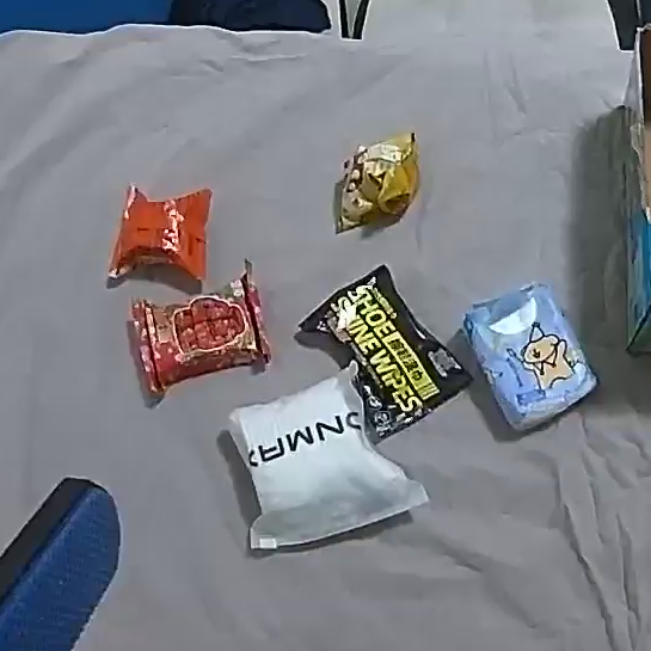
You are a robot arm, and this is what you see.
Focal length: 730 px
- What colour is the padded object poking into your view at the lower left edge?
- Blue with a black edge
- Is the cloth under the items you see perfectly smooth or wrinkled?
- Wrinkled
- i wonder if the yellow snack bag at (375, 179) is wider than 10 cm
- No
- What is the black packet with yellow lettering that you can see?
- A packet of shoe shine wipes
